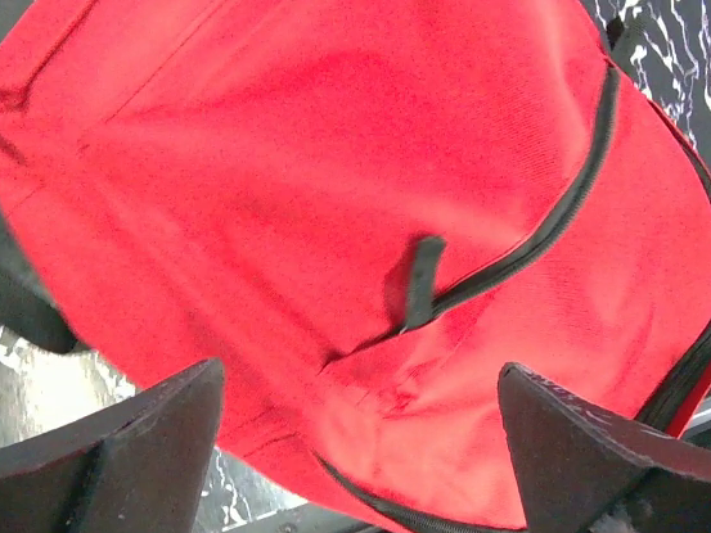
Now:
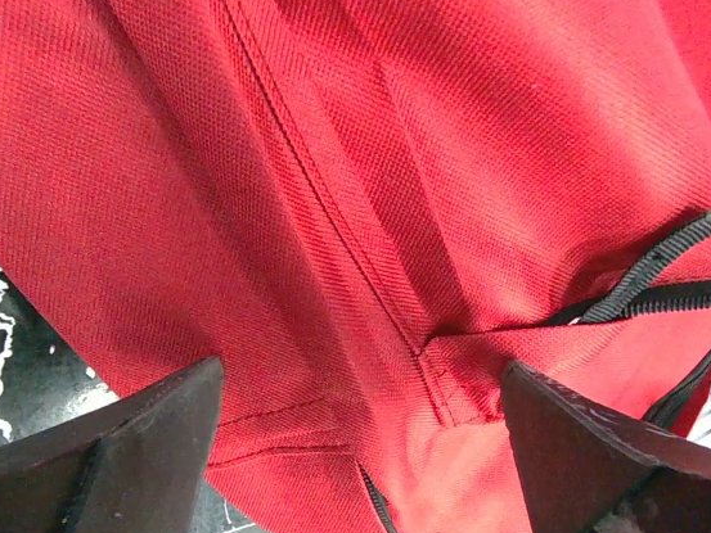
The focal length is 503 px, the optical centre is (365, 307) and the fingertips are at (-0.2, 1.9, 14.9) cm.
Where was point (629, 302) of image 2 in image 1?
[432, 306]
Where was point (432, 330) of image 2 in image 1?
[324, 354]
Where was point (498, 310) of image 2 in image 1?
[354, 335]
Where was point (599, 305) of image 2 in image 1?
[410, 315]
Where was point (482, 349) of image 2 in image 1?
[366, 362]
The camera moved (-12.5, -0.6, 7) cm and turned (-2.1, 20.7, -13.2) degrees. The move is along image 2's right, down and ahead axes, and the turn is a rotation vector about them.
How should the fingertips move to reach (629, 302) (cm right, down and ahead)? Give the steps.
Same point in image 1: (432, 306)
Lens distortion: small
Corrected for the turn = (432, 306) rotated by (2.1, -20.7, 13.2) degrees = (250, 282)
Parallax in x = 250 - 629 = -379 px
Pixels from centre = 250 - 365 = -115 px
Depth = (focal length * move right - pixels from centre * move ahead) / parallax = (503 * (-12.5) - (-115) * 7) / (-379) = (-6287.5 - (-805)) / (-379) = -5482.5 / (-379) = 14.5 cm
Right of the camera = (x - centre x) * depth / focal length = (629 - 365) * 14.5 / 503 = 7.6 cm
Down from the camera = (y - centre y) * depth / focal length = (302 - 307) * 14.5 / 503 = -0.1 cm
Offset = (right, down, depth) - fingertips = (7.6, -0.1, 14.5) - (-0.2, 1.9, 14.9) = (7.8, -2.0, -0.4) cm
If I closed now, would that point be between the fingertips? no
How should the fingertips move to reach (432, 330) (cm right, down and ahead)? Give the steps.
Same point in image 1: (324, 354)
Lens distortion: small
Corrected for the turn = (324, 354) rotated by (2.1, -20.7, 13.2) degrees = (120, 305)
Parallax in x = 120 - 432 = -312 px
Pixels from centre = 120 - 365 = -245 px
Depth = (focal length * move right - pixels from centre * move ahead) / parallax = (503 * (-12.5) - (-245) * 7) / (-312) = (-6287.5 - (-1715)) / (-312) = -4572.5 / (-312) = 14.7 cm
Right of the camera = (x - centre x) * depth / focal length = (432 - 365) * 14.7 / 503 = 2.0 cm
Down from the camera = (y - centre y) * depth / focal length = (330 - 307) * 14.7 / 503 = 0.7 cm
Offset = (right, down, depth) - fingertips = (2.0, 0.7, 14.7) - (-0.2, 1.9, 14.9) = (2.2, -1.2, -0.2) cm
If I closed now, would that point be between the fingertips? maybe
